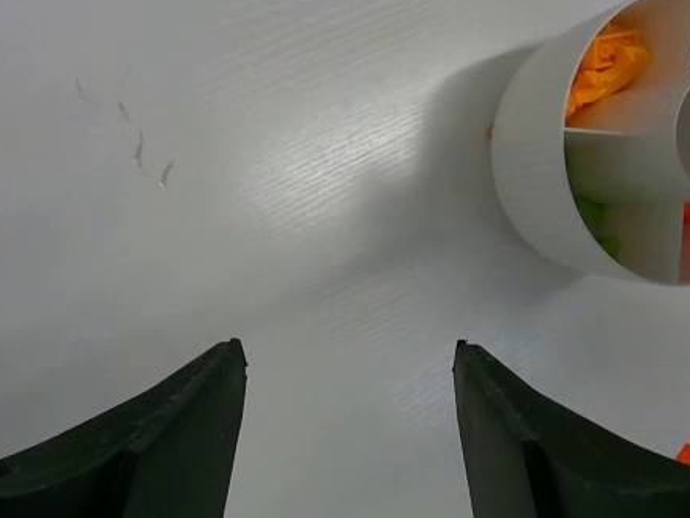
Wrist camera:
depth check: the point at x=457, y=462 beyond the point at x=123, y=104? yes
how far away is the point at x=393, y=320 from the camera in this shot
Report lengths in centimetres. 36.8
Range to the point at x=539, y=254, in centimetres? 38.9
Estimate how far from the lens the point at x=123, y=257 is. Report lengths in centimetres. 32.7
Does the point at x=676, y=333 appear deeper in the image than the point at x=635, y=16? yes
